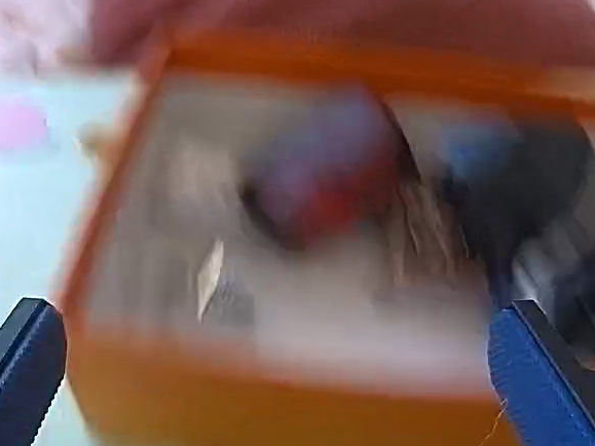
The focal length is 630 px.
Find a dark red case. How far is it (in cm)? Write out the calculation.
Pixel: (330, 188)
Opposite edges: (253, 223), (399, 125)
Size in the image = √((399 - 253)² + (223 - 125)²) = 176 px
Actual size ≈ 5.7 cm
Distance from the camera = focal length × actual size / size in the image = 630 × 5.7 / 176 = 20.4 cm
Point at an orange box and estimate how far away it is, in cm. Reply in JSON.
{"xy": [380, 402], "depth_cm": 13.0}
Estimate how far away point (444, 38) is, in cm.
33.5
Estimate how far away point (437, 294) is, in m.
0.20
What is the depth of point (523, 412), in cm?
8.9
